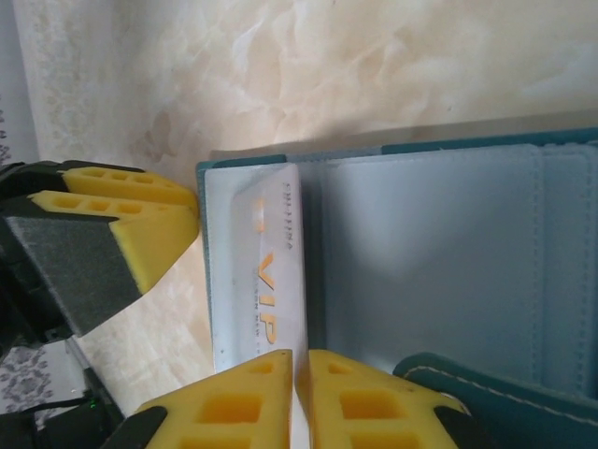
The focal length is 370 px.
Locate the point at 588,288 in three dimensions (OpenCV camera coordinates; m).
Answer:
(0.051, 0.011, 0.065)

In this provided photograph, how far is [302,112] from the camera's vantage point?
0.12 m

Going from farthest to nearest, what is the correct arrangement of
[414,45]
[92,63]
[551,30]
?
[92,63], [414,45], [551,30]

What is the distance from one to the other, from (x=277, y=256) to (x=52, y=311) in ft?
0.38

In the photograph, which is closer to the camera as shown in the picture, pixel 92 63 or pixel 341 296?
pixel 341 296

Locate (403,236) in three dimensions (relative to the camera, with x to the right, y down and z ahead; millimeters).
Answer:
(26, 2, 92)

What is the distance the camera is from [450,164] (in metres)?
0.08

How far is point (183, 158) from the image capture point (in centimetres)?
19.5

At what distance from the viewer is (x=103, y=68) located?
0.903ft

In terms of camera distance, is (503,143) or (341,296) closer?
(503,143)

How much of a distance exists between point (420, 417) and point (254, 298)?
0.07 metres

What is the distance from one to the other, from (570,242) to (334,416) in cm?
5.2

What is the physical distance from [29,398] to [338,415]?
83.1cm

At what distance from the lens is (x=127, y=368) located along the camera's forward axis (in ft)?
1.19

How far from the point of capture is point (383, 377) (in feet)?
0.24

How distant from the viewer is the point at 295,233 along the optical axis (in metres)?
0.10

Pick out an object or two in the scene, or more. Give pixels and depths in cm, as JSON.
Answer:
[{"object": "open teal card holder", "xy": [439, 263], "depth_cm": 8.4}, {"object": "white credit card", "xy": [266, 282], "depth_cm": 11.7}, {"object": "marble table", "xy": [374, 65], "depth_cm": 9.9}]

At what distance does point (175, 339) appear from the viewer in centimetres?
24.6
